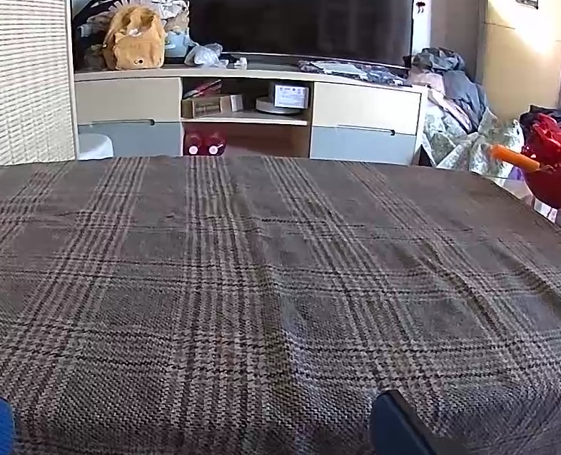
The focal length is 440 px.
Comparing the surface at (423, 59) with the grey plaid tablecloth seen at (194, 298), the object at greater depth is the surface at (423, 59).
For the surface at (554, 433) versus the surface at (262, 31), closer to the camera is the surface at (554, 433).
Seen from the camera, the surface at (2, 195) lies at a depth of 500 millimeters.
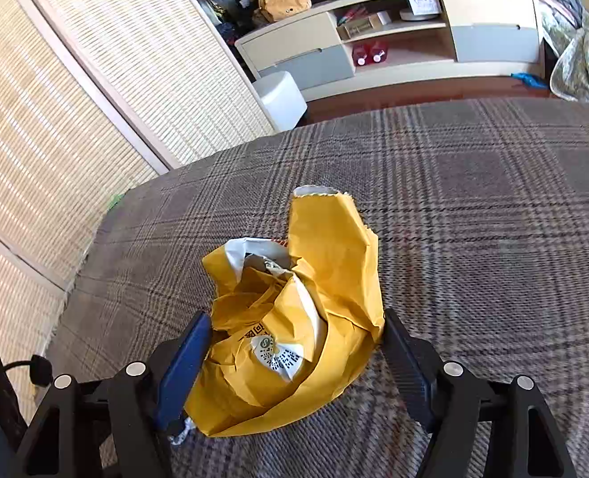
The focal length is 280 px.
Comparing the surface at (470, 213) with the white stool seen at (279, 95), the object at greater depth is the white stool seen at (279, 95).
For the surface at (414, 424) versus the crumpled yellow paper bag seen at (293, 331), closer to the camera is the crumpled yellow paper bag seen at (293, 331).
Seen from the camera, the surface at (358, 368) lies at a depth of 101 millimeters.
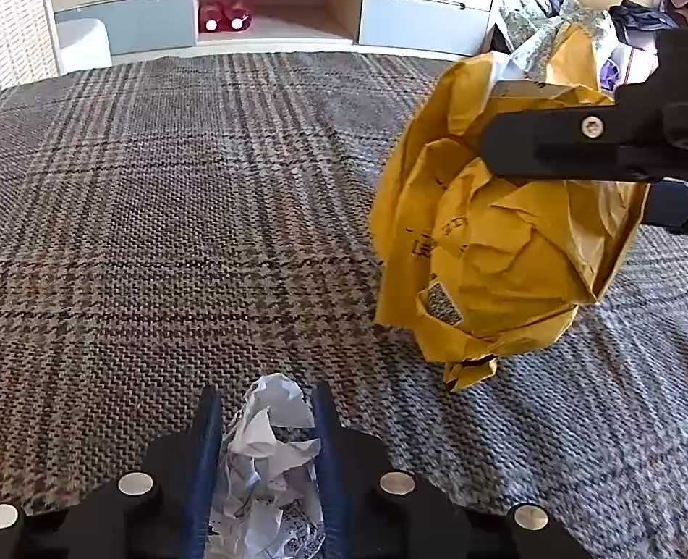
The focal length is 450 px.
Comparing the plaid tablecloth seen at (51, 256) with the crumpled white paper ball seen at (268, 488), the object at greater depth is the plaid tablecloth.
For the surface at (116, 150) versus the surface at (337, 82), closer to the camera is the surface at (116, 150).
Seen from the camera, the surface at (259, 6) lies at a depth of 1284 millimeters.
